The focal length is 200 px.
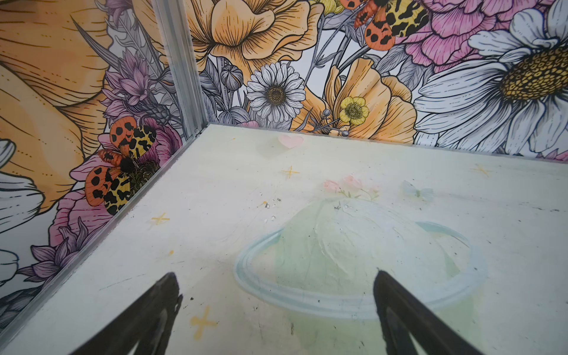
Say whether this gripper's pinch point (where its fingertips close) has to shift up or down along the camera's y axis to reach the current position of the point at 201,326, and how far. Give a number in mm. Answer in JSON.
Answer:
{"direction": "down", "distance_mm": 76}

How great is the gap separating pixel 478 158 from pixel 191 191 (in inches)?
19.72

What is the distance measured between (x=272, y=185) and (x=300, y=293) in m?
0.149

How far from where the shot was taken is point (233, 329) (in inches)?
6.82

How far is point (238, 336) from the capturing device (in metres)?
0.170

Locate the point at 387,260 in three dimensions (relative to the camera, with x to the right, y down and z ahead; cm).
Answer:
(12.2, 9.2, 22.0)

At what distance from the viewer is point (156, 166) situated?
396 mm

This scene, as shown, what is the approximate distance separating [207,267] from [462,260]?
28.1 cm

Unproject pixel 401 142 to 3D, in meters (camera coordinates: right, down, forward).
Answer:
(0.270, -0.059, 0.434)

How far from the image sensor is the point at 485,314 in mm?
183

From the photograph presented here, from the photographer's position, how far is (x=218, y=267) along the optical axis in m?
0.212

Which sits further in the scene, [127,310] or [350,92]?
[350,92]

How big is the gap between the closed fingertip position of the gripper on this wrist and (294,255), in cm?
13.6

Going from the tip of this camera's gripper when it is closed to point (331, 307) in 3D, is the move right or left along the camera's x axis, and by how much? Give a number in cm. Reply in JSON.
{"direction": "right", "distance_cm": 5.1}

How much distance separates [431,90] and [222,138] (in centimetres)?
40.5

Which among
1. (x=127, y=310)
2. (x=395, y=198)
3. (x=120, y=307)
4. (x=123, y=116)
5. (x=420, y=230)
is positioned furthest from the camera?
(x=123, y=116)

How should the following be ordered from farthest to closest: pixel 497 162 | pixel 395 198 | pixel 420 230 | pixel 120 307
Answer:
pixel 497 162 → pixel 395 198 → pixel 420 230 → pixel 120 307

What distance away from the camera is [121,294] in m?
0.192

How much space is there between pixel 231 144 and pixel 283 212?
18.7cm

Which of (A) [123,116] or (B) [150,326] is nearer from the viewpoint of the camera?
(B) [150,326]

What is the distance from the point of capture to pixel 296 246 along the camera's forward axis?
0.761 feet

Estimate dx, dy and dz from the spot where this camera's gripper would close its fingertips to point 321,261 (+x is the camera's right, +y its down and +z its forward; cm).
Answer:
(5.0, 4.1, 12.5)

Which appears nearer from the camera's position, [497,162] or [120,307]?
[120,307]

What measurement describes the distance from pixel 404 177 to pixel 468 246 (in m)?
0.118

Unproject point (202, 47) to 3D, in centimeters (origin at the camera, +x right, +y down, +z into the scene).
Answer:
(-15.2, -23.7, 40.9)

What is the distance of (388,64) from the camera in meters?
0.359

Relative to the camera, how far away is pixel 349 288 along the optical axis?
19.8 centimetres
